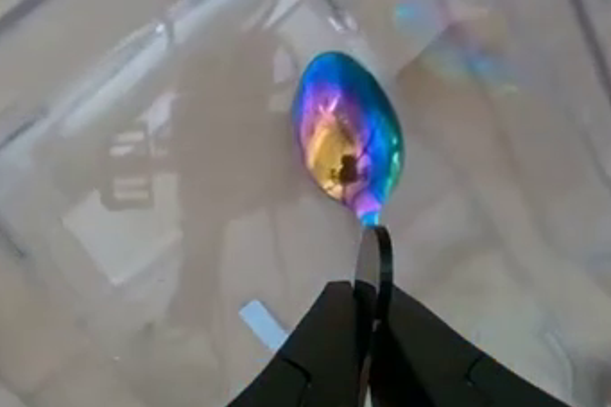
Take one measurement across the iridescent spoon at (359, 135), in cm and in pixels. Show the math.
Physical size ≈ 3.2 cm
Endpoints: (302, 150), (401, 125)
Size in pixels = √((401 − 302)² + (150 − 125)²) = 102 px
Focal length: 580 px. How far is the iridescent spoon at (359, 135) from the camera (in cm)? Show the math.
Depth = focal length × physical size / size in pixels = 580 × 3.2 / 102 = 18.2 cm
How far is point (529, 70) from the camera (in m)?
0.210
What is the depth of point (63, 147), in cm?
19.2
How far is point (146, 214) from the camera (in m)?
0.201
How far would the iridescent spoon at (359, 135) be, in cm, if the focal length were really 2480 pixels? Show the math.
Depth = focal length × physical size / size in pixels = 2480 × 3.2 / 102 = 77.8 cm
